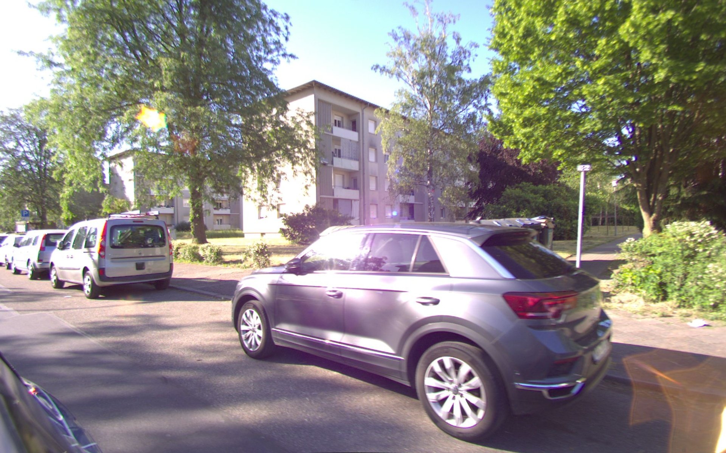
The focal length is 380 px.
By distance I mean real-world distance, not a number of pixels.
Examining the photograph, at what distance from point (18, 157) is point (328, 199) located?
4159 centimetres

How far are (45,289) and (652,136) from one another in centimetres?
1612

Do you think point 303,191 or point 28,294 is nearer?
point 28,294

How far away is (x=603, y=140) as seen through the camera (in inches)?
351

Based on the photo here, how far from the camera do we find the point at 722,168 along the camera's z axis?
12.9 meters

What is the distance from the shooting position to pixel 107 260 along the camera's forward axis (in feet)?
27.3

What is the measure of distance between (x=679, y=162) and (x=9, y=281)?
1902cm

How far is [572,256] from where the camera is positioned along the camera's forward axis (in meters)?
2.87

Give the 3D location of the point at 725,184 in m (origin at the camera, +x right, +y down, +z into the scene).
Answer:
(12.32, -1.33, 12.61)

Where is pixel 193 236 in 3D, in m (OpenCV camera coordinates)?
(-10.17, 0.71, 23.35)

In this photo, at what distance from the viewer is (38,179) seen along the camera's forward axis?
153ft

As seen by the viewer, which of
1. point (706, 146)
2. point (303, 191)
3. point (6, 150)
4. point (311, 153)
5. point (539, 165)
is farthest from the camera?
point (6, 150)

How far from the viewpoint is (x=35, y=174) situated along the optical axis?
1816 inches

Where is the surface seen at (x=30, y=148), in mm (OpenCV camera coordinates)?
(-39420, -8938, 45488)

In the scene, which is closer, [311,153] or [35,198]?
[311,153]

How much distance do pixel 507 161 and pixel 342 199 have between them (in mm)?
19194

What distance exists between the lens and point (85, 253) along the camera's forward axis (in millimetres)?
8573

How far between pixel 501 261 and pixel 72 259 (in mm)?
10144

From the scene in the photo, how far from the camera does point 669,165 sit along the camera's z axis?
9785 millimetres

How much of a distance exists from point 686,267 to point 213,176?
58.9 ft

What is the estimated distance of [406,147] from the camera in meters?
26.4

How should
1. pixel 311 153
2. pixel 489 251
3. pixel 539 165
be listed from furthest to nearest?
pixel 539 165
pixel 311 153
pixel 489 251

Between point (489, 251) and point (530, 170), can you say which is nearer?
point (489, 251)
